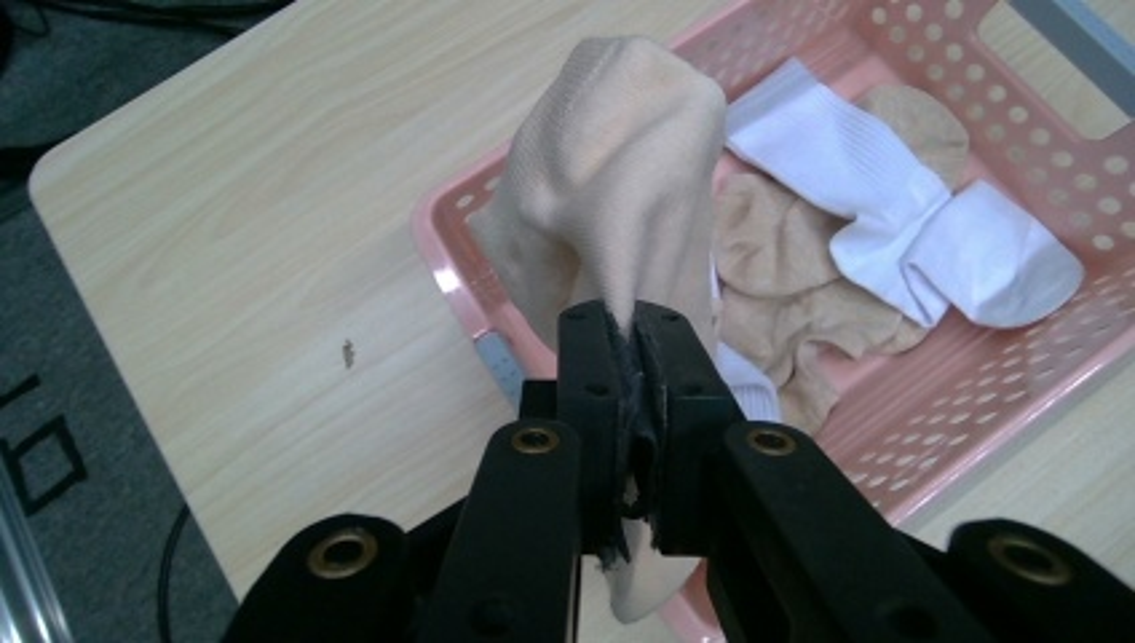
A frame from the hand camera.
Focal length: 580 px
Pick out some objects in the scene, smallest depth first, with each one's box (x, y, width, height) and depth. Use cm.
pink plastic basket: [415, 0, 720, 640]; 27.5 cm
white sock: [715, 343, 67, 78]; 27.9 cm
white sock: [725, 59, 359, 268]; 28.9 cm

